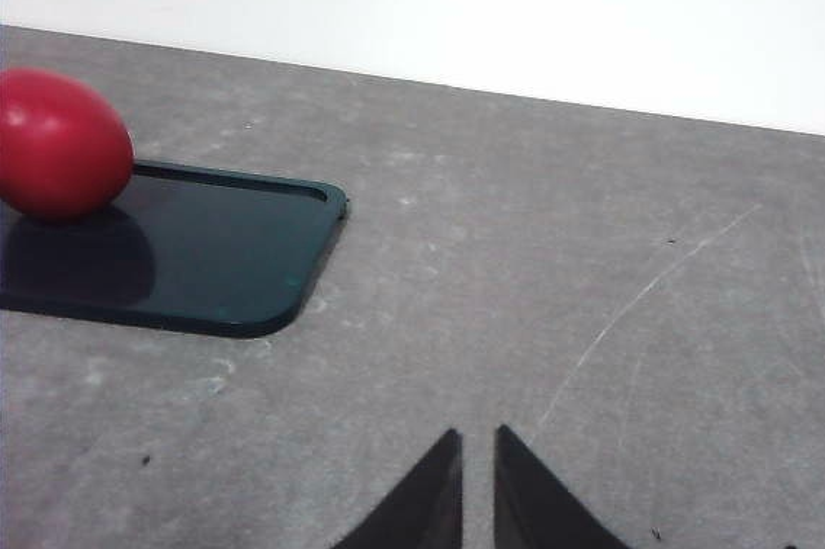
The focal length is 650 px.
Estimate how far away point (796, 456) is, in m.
0.295
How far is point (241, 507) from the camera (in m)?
0.237
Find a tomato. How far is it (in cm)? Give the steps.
Location: (64, 143)
Endpoints: (66, 77), (66, 218)
Size in pixels = 218 − 77 = 141 px
True size ≈ 7.6 cm
Distance = focal length × true size ÷ size in pixels = 650 × 7.6 ÷ 141 = 35.0 cm
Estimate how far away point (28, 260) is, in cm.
33.6
